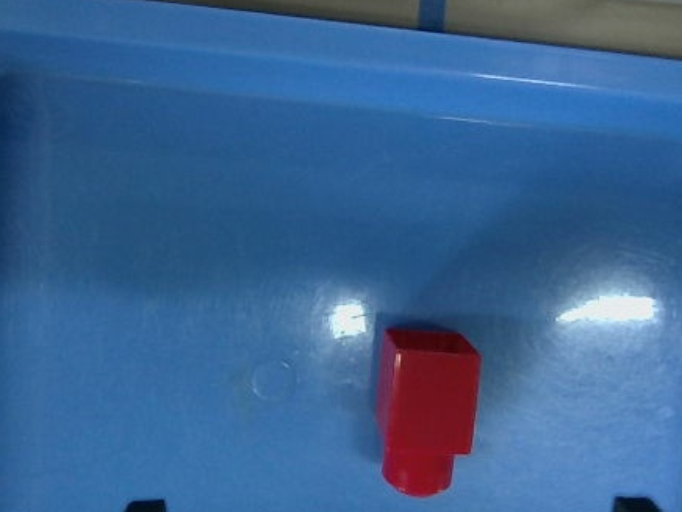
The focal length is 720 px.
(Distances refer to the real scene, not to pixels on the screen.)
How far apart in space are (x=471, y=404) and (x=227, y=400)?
94mm

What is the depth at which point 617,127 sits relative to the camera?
277 mm

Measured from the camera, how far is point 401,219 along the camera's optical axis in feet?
0.914

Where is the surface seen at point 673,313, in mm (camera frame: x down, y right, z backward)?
(23, 134, -293)

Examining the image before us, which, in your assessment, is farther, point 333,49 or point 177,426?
point 177,426

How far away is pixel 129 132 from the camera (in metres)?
0.266

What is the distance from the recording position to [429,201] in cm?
27.8

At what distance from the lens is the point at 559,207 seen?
0.283 meters

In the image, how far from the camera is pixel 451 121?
0.274 meters

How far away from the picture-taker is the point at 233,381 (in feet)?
0.926

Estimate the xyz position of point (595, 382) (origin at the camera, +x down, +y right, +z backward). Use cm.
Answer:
(5.1, 10.3, -29.4)

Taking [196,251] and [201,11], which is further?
[196,251]

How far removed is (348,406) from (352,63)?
0.132 meters

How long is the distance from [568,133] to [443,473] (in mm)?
137

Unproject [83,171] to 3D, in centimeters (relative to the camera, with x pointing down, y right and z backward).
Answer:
(-3.1, -9.5, -26.7)

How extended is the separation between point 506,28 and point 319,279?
11.8 cm

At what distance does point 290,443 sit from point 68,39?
0.554 ft

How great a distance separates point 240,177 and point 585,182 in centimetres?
13.4

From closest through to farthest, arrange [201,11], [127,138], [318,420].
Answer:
[201,11] → [127,138] → [318,420]

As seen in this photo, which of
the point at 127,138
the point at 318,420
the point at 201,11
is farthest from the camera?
the point at 318,420

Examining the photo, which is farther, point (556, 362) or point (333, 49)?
point (556, 362)

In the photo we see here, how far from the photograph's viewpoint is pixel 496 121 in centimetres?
27.5

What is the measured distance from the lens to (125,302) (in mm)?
275
